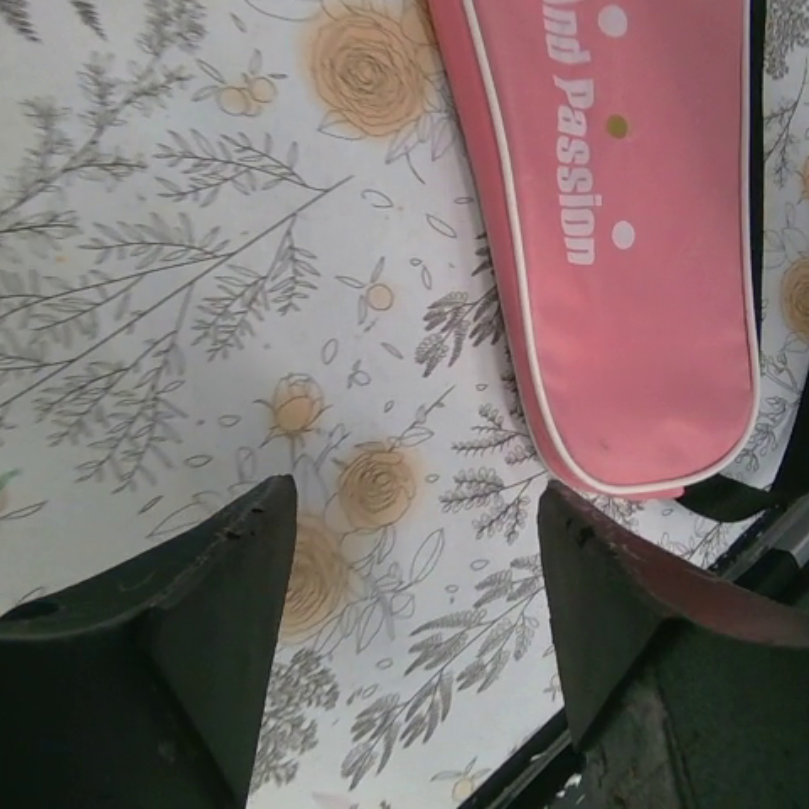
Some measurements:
Operator: Would moving the gripper 0.06 m in its pointing direction leave it still before the pink SPORT cover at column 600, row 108?
Robot: yes
Operator: Which way to the pink SPORT cover from the tool tip, left or right?
Robot: right
